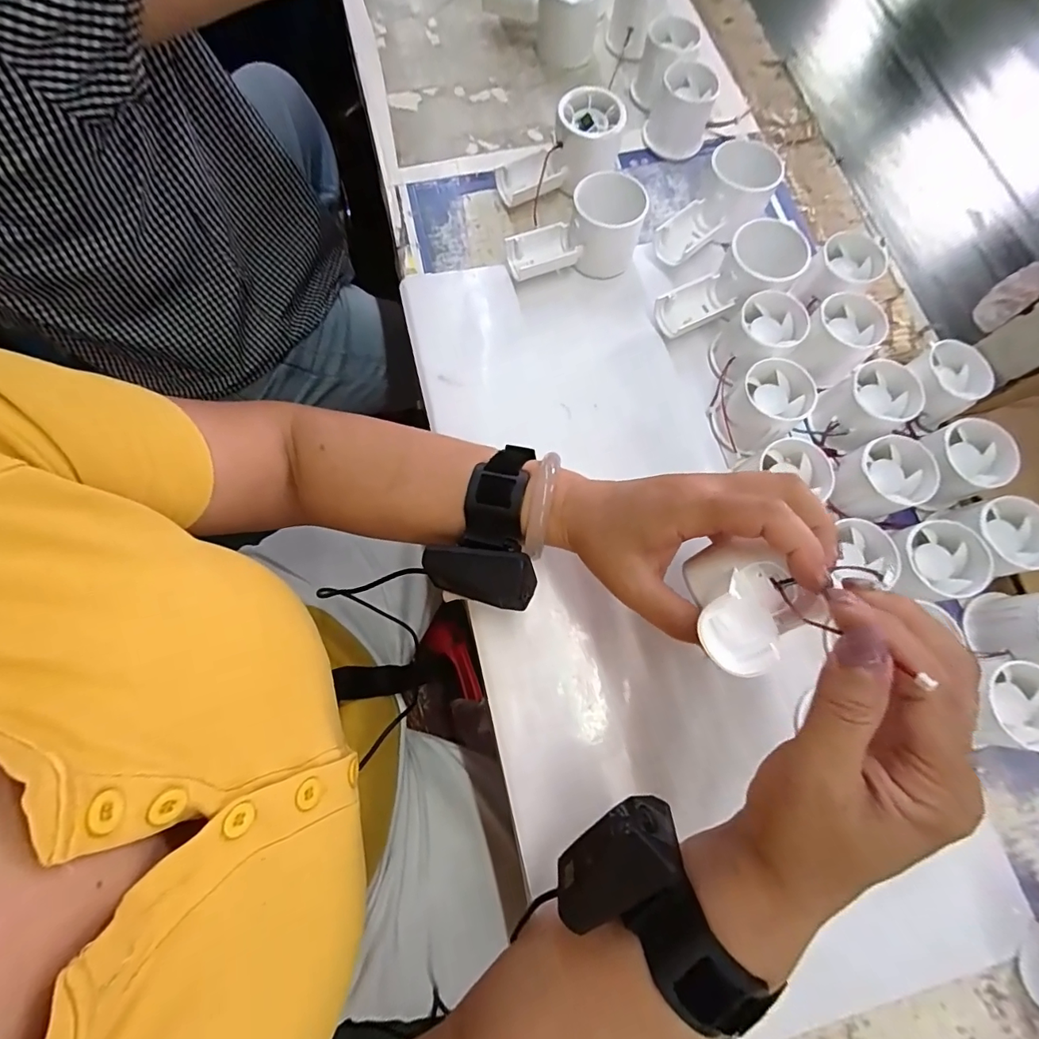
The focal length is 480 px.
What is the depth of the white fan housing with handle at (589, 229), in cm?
40.1
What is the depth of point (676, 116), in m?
0.428
